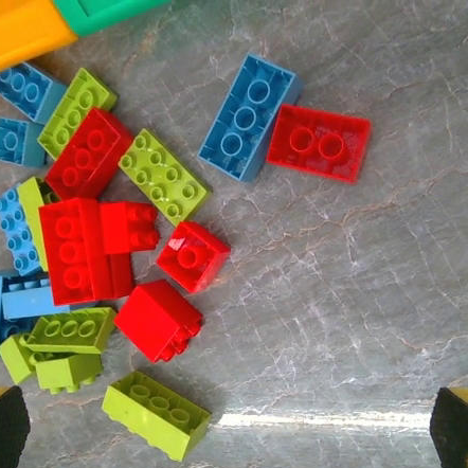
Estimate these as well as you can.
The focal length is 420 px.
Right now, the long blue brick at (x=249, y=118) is 7.2 in from the gripper tips.
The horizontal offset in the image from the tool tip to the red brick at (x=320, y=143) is 1.9 in to the right.
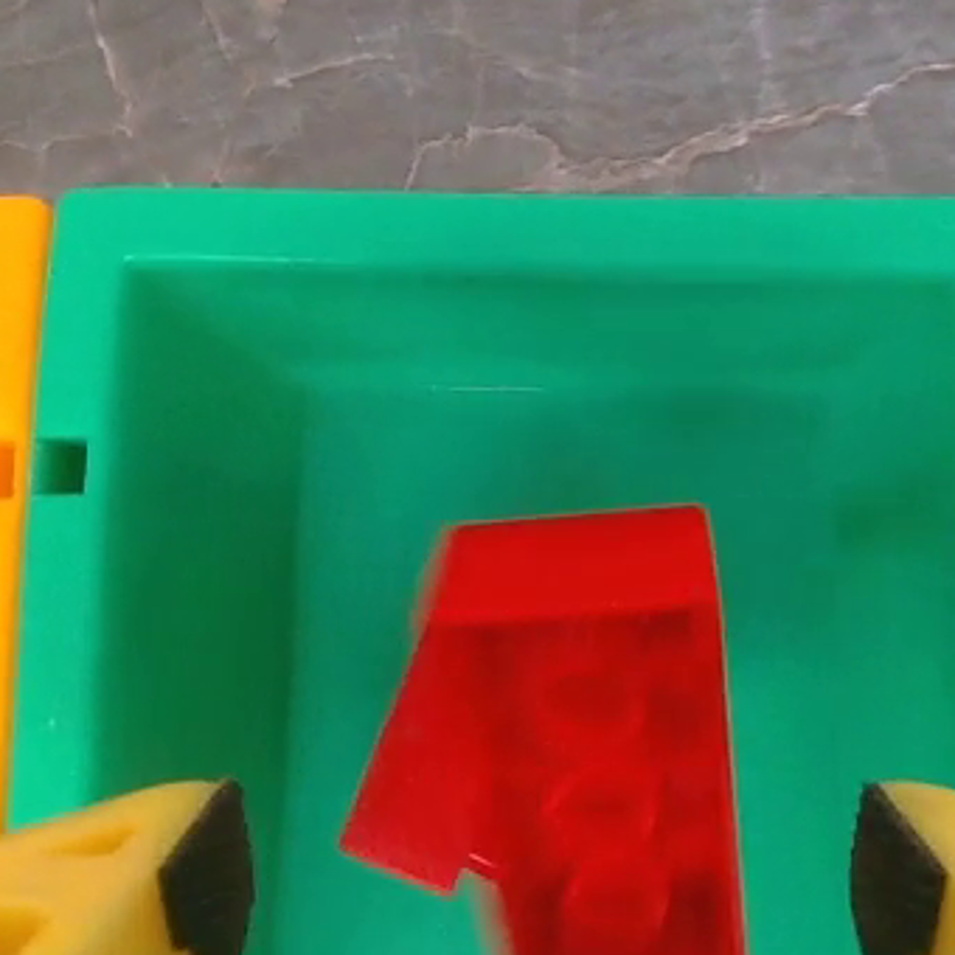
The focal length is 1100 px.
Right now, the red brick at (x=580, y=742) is 2.6 in from the gripper tips.
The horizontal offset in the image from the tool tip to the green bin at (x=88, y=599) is 2.1 in to the left.
